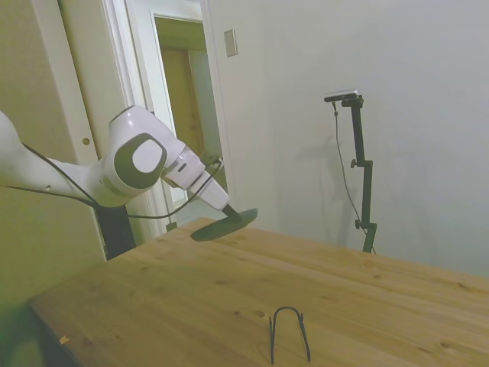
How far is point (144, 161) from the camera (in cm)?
52.0
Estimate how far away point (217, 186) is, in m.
0.58
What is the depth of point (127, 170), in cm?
49.9
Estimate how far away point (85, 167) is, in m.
0.57
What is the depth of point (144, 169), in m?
0.52
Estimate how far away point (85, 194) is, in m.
0.56
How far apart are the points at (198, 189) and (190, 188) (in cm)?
1.6
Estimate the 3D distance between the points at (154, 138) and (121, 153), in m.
0.07
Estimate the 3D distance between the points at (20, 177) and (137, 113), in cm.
21.3
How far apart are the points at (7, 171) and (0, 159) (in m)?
0.03
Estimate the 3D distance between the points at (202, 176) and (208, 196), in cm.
4.0
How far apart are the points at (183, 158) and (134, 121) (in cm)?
11.5
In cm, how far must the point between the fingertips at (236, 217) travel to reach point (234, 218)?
1.1
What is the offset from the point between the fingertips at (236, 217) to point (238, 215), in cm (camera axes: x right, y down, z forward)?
0.4, -0.6, -0.9
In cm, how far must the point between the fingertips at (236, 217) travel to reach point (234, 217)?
1.4
